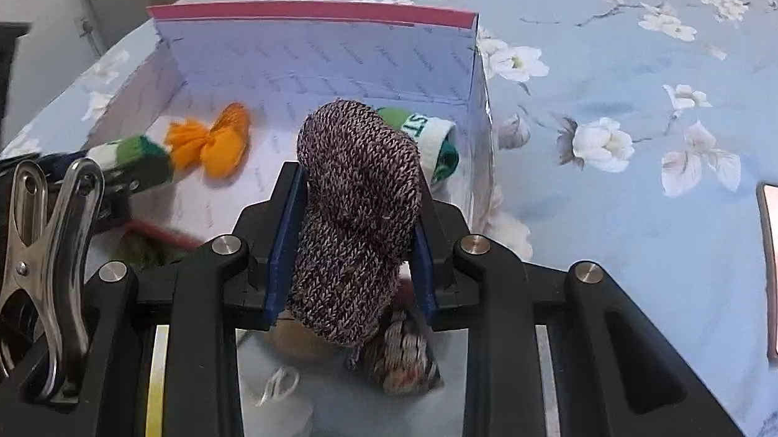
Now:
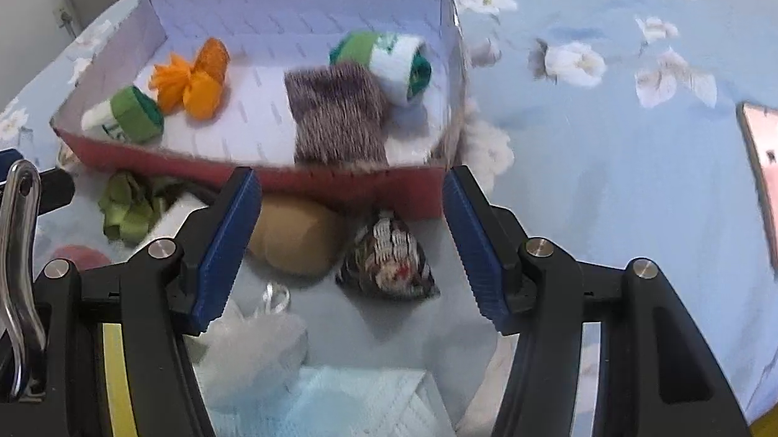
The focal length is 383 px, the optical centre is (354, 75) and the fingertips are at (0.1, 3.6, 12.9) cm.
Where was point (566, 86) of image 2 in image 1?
[592, 171]
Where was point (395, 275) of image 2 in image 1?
[402, 381]
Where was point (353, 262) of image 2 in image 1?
[363, 359]
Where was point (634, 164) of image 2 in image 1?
[650, 260]
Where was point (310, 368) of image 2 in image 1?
out of view
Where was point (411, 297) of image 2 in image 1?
[416, 393]
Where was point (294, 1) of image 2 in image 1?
[317, 62]
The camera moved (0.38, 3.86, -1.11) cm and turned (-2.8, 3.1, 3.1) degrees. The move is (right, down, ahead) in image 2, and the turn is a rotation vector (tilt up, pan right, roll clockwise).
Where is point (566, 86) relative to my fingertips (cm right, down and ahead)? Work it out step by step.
In image 1: (592, 171)
Lens distortion: too large to triangulate
Estimated depth ≈ 24.3 cm
Right of the camera ≈ 15.2 cm
Down from the camera ≈ 0.8 cm
From the fingertips = (right, down, depth) − fingertips = (15.2, 0.8, 24.3) − (0.1, 3.6, 12.9) = (15.1, -2.8, 11.4) cm
Between the fingers? no
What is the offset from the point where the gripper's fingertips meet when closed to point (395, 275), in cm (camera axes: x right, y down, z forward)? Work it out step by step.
In image 1: (402, 381)
Lens distortion: too large to triangulate
Estimated depth ≈ 13.9 cm
Right of the camera ≈ 1.7 cm
Down from the camera ≈ 8.1 cm
From the fingertips = (right, down, depth) − fingertips = (1.7, 8.1, 13.9) − (0.1, 3.6, 12.9) = (1.6, 4.5, 1.0) cm
Between the fingers? no
